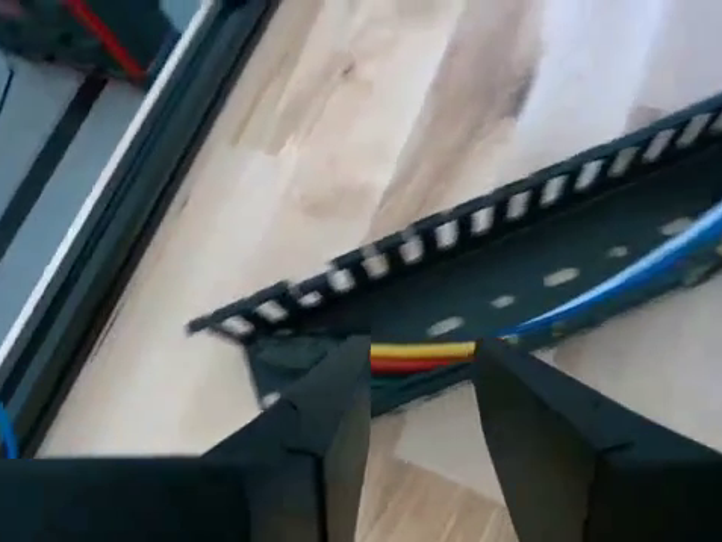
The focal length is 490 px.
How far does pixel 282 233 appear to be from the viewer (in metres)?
0.213

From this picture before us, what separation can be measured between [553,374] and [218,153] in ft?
0.633

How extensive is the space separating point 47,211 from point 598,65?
1.292 metres

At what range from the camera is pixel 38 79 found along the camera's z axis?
130.5 cm

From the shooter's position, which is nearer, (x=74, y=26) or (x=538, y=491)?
(x=538, y=491)

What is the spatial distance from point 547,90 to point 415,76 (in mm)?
59

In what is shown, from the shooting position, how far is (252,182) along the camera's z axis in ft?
0.733

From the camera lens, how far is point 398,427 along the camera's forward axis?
0.180 metres

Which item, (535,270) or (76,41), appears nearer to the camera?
(535,270)

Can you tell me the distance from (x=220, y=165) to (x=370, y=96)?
0.076 m

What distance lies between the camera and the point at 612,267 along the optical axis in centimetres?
18.0

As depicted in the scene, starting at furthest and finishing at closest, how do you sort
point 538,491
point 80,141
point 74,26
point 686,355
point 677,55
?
point 80,141, point 74,26, point 677,55, point 686,355, point 538,491

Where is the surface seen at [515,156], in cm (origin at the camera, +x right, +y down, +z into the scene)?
(6.5, -4.8, 20.3)

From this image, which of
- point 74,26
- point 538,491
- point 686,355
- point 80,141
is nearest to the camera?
point 538,491

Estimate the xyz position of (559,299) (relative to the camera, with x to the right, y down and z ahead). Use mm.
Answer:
(75, 11, 180)

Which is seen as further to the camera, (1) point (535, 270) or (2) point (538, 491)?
(1) point (535, 270)

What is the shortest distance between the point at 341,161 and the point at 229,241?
60 millimetres

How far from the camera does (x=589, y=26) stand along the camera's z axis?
21.5 centimetres

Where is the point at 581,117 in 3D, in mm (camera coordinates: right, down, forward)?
(94, -65, 202)

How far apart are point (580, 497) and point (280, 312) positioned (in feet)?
0.469

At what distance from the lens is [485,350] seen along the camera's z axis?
99mm

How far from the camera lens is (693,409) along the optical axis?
16.2 centimetres

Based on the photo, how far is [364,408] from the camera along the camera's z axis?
0.289 ft
